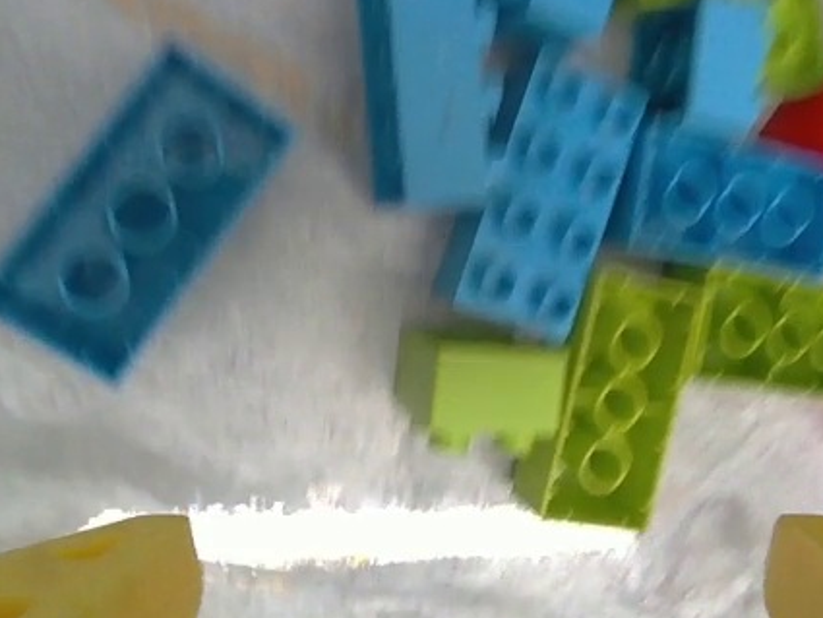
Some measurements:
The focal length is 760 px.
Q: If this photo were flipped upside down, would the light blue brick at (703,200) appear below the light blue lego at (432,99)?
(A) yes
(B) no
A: (B) no
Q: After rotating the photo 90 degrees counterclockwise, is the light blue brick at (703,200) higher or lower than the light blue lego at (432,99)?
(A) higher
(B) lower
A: (A) higher
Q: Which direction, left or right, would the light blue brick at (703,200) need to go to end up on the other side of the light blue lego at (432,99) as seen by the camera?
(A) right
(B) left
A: (B) left
